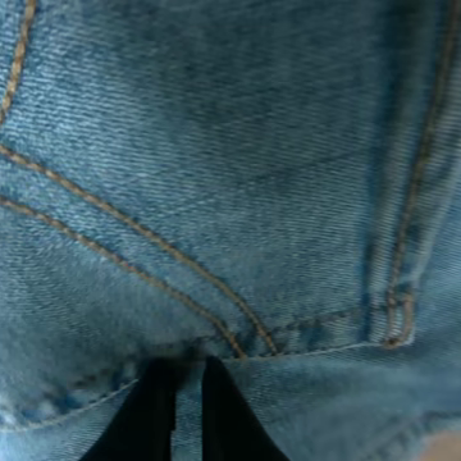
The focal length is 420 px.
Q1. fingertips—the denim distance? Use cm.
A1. 4.9 cm

